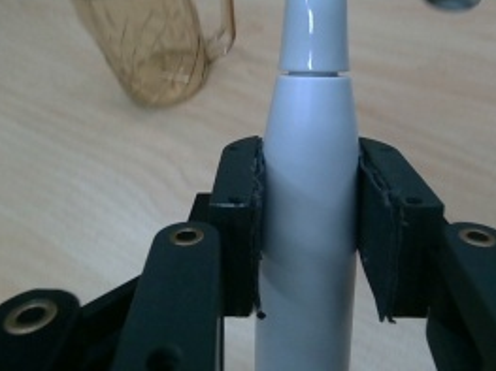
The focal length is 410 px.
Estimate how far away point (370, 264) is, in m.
0.09
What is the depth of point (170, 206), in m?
0.26
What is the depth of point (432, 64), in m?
0.31
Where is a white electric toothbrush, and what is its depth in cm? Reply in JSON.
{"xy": [302, 338], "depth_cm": 9.2}
